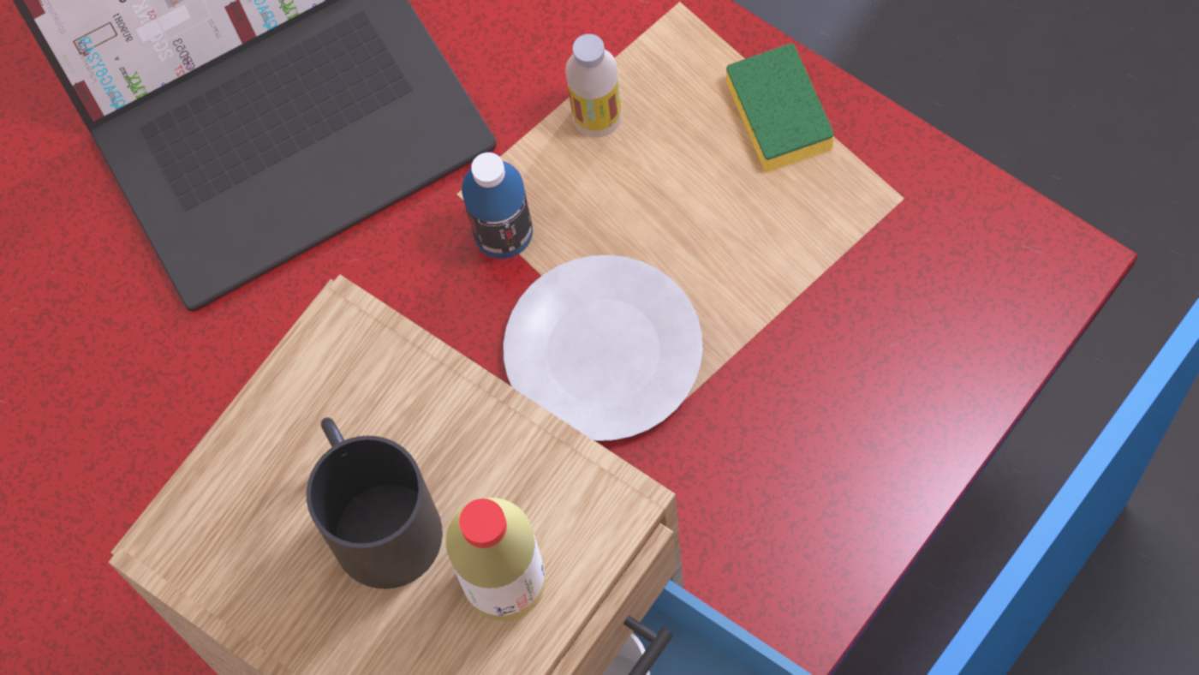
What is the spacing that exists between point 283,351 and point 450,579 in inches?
8.67

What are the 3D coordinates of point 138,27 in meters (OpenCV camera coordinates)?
(-0.465, -0.312, 2.180)

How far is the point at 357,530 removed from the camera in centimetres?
155.1

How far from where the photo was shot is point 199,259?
2.170m

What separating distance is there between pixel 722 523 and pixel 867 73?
1076mm

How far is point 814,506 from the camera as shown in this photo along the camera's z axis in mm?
2048

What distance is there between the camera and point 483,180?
2.034 meters

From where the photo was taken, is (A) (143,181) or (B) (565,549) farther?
(A) (143,181)

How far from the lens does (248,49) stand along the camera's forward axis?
2258 millimetres

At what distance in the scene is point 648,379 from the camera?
210.1cm

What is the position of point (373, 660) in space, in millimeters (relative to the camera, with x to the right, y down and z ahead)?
(-159, 227, 1519)

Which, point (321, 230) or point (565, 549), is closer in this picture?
point (565, 549)

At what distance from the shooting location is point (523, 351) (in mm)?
2111

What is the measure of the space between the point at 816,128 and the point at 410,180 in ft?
1.352

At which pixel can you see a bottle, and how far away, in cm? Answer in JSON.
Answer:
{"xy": [497, 207], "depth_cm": 206.4}

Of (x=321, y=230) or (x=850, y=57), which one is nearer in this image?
(x=321, y=230)

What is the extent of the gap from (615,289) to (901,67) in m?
0.958

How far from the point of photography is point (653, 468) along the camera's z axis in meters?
2.072
